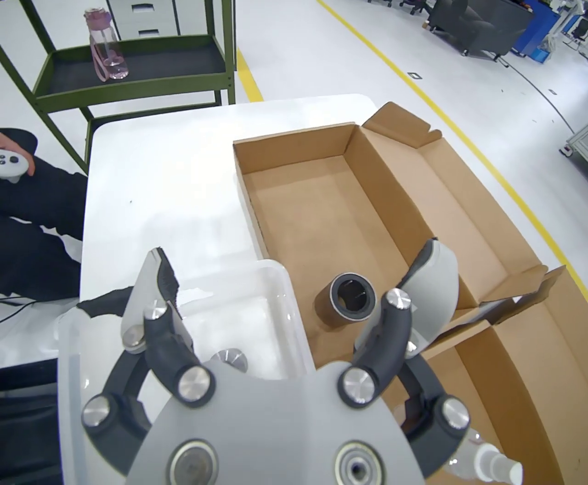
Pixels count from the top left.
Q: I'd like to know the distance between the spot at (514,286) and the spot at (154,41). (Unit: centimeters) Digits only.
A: 132.2
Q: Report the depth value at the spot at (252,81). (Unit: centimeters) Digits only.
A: 159.2
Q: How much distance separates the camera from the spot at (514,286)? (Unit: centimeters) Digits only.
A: 25.6
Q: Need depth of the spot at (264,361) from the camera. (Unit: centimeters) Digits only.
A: 25.4
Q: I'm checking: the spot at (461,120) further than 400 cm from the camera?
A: no
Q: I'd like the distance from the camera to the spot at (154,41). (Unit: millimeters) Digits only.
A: 844
